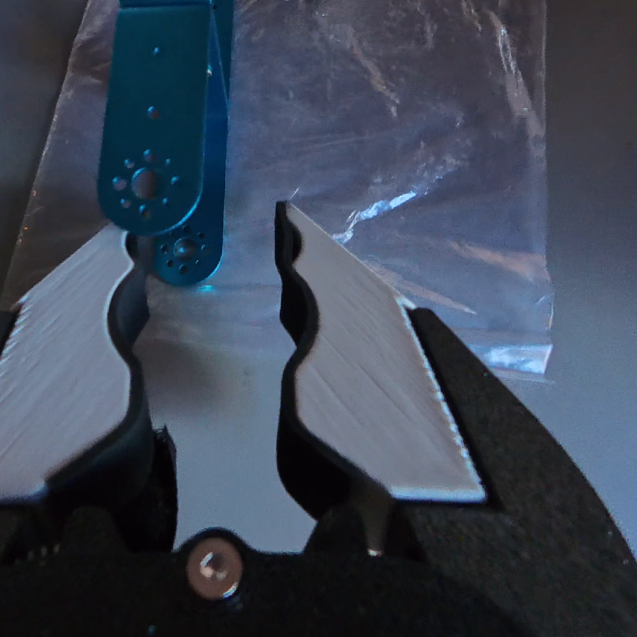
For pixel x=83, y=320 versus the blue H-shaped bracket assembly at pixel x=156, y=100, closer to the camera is pixel x=83, y=320.
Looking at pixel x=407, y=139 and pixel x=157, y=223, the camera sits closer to pixel x=157, y=223.
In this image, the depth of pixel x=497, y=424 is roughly 8.1 centimeters.
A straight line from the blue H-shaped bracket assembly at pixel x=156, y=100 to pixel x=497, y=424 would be 9.7 centimeters long.
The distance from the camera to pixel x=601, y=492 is 16.4 centimeters.
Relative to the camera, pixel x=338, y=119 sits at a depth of 17.2 centimeters.
